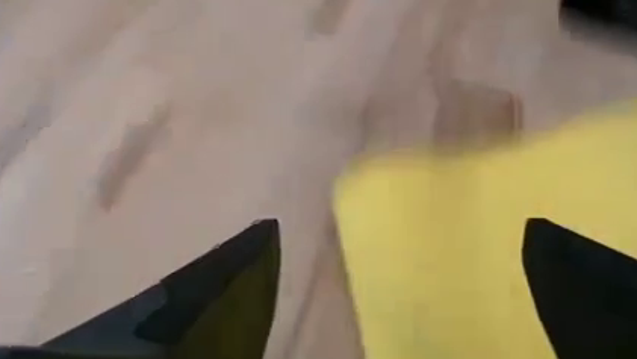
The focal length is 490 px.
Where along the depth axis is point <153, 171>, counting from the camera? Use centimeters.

Estimated at 18.1 cm.

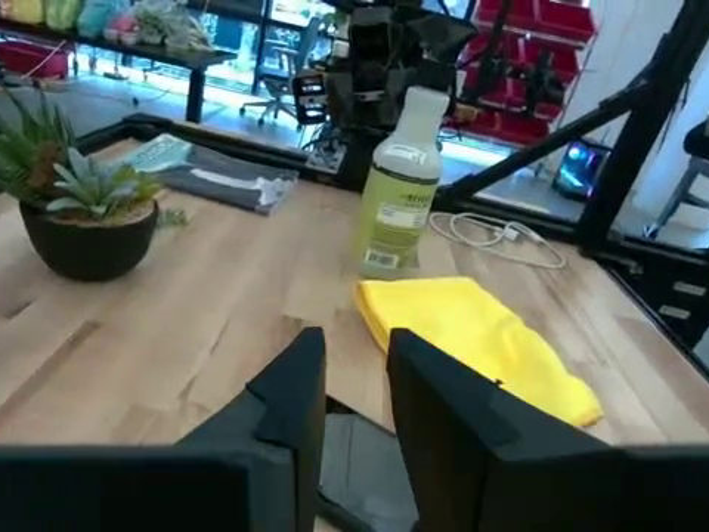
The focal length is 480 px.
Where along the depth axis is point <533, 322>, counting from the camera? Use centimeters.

Estimated at 55.9 cm.

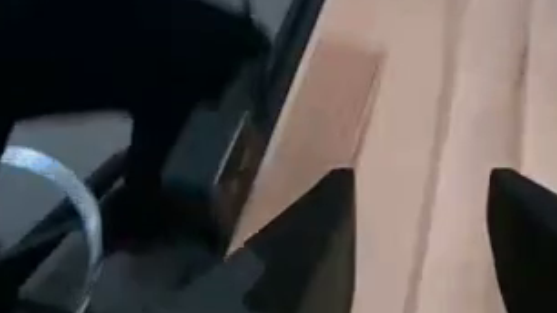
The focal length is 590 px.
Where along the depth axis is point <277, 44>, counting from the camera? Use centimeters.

Estimated at 37.4 cm.

